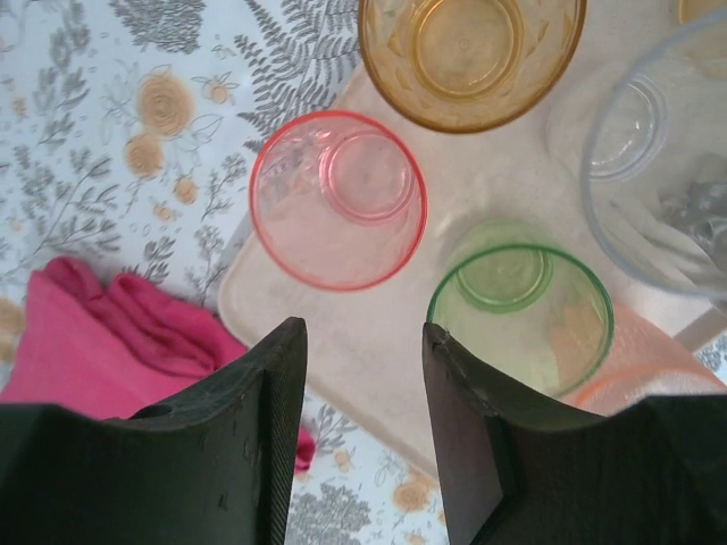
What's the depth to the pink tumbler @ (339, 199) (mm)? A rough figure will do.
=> The depth is 294 millimeters.
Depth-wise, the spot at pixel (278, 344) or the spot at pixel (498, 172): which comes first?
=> The spot at pixel (278, 344) is closer.
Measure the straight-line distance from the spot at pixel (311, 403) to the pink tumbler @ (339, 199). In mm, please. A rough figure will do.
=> That's roughly 173 millimeters.
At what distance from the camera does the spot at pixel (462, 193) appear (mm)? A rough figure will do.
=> 277 millimeters.
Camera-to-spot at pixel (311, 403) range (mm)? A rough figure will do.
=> Depth: 365 millimeters.
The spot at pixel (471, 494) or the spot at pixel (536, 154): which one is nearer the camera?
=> The spot at pixel (471, 494).
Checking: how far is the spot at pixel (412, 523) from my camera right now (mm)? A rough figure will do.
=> About 391 millimeters.
